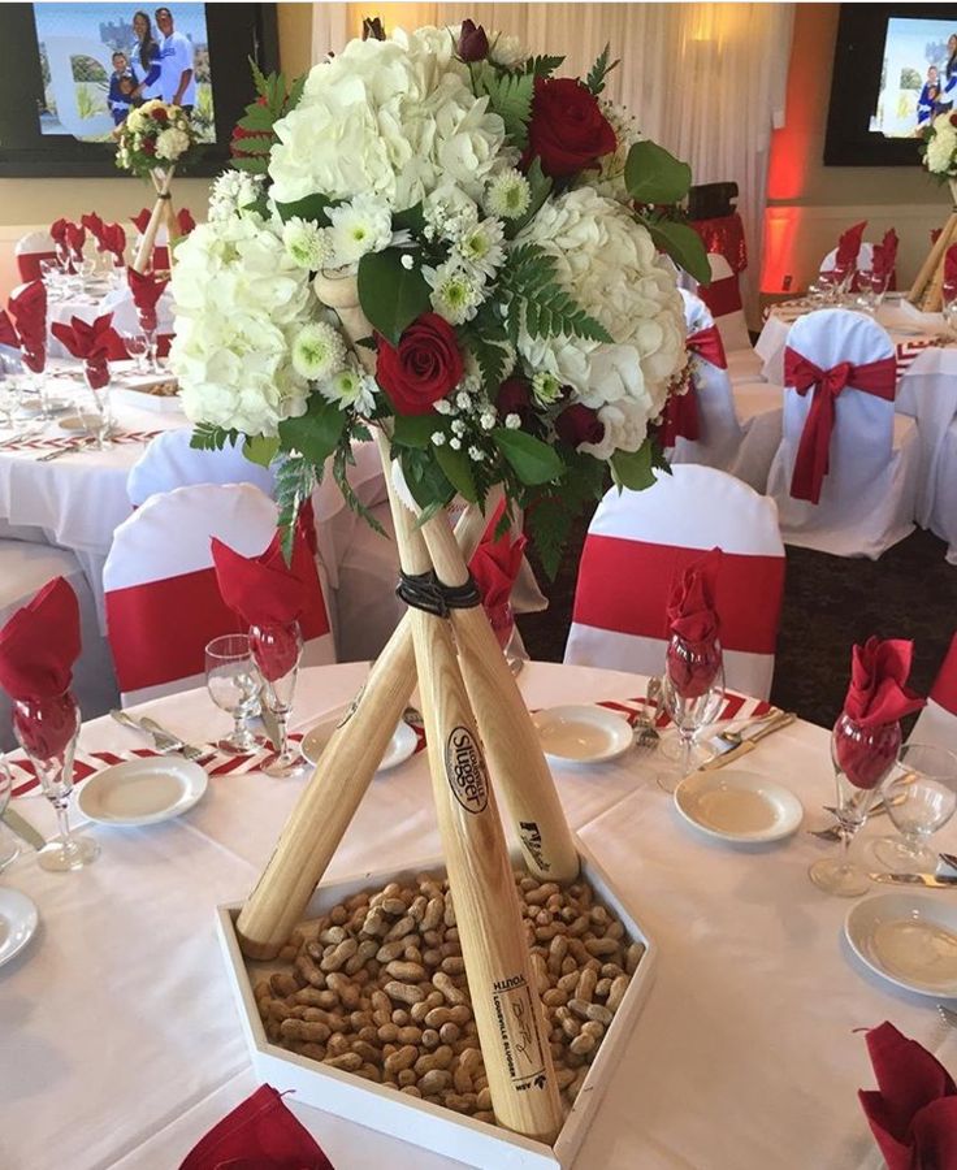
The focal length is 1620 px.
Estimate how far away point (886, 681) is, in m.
1.782
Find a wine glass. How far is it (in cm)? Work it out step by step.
Location: (55, 771)
Opposite edges: (42, 700), (72, 869)
Apparent size = sqrt((72 - 42)**2 + (869 - 700)**2) = 172 px
Real size ~ 19.3 cm
Distance = focal length * real size / apparent size = 1620 * 19.3 / 172 = 181.8 cm
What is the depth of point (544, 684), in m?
2.257
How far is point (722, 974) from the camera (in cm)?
167.6
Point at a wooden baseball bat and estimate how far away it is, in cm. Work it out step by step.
Location: (477, 874)
Opposite edges: (384, 437), (540, 1139)
Apparent size = sqrt((540 - 384)**2 + (1139 - 437)**2) = 719 px
Real size ~ 66.4 cm
Distance = focal length * real size / apparent size = 1620 * 66.4 / 719 = 149.6 cm
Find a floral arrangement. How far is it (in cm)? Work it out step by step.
Location: (440, 278)
Opposite edges: (182, 243), (681, 310)
Apparent size = sqrt((681 - 182)**2 + (310 - 243)**2) = 503 px
Real size ~ 43.9 cm
Distance = focal length * real size / apparent size = 1620 * 43.9 / 503 = 141.4 cm
